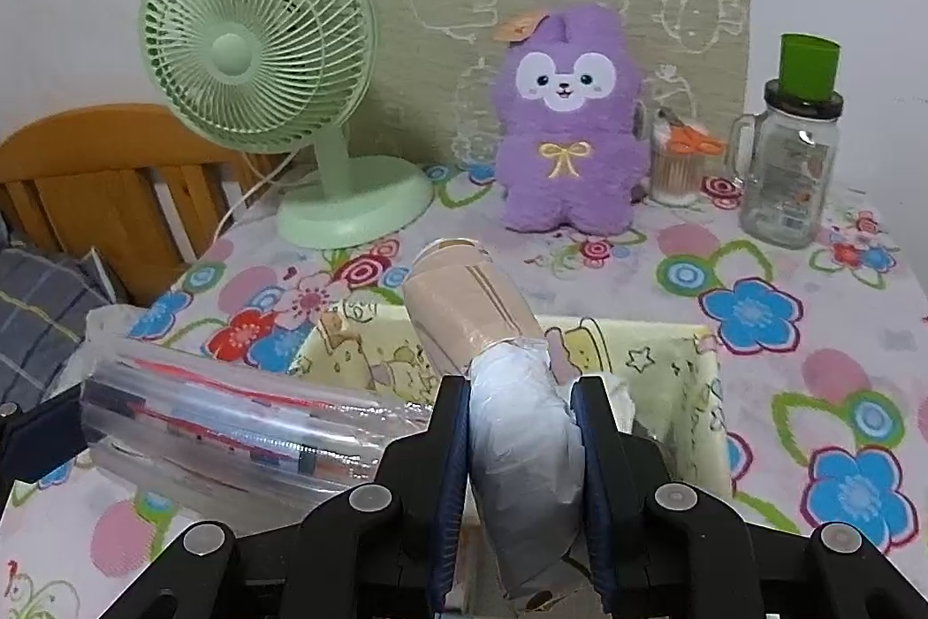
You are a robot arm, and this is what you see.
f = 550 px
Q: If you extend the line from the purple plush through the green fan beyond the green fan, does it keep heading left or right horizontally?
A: left
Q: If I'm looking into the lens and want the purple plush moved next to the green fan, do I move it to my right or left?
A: right
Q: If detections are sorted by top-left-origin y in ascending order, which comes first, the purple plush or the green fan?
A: the green fan
